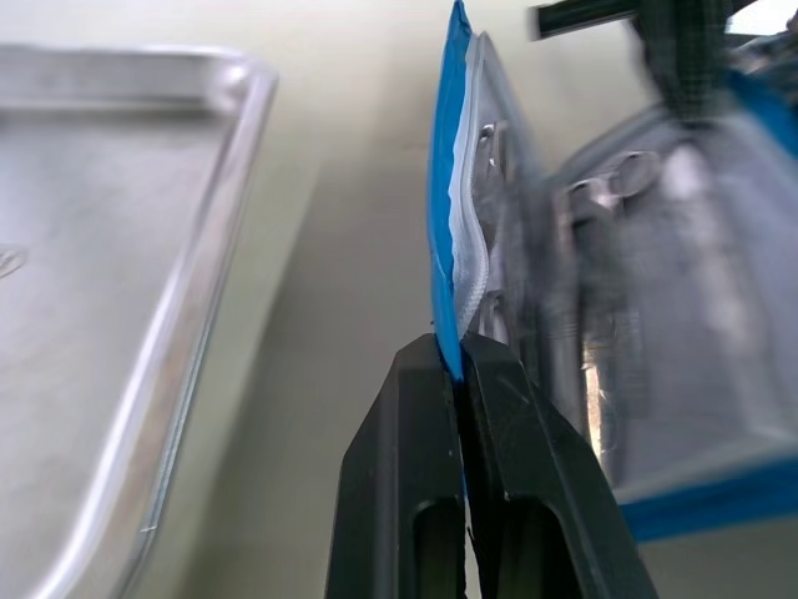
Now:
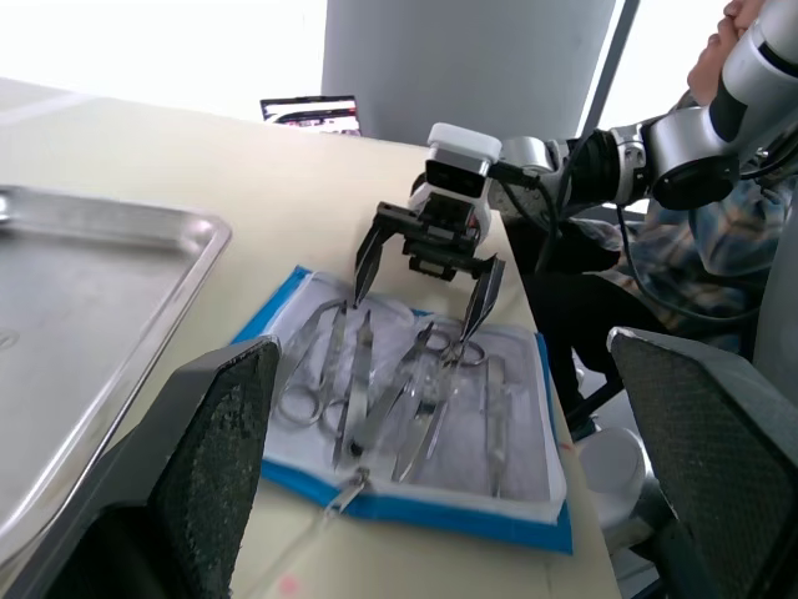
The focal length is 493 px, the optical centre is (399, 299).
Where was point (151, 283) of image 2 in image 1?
[184, 160]
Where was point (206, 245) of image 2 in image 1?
[246, 97]
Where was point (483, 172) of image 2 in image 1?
out of view
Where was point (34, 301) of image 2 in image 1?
[37, 201]
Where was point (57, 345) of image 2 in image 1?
[79, 260]
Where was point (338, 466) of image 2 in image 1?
hidden
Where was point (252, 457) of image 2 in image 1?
on the gripper
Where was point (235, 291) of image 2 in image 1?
[296, 159]
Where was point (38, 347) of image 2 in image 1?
[54, 266]
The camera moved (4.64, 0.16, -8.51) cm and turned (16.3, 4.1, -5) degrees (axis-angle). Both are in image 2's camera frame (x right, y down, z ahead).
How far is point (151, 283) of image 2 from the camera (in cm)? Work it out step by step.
Same point in image 1: (184, 160)
Lens distortion: small
Corrected for the turn = (184, 160) rotated by (-16.3, -4.1, 5) degrees = (158, 282)
Shift in x = 158 − 151 = 7 px, too small to triangulate
Depth by eye ≈ 33.1 cm
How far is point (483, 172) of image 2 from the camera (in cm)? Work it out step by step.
Same point in image 1: out of view, so can't triangulate
Depth by eye ≈ 31.4 cm
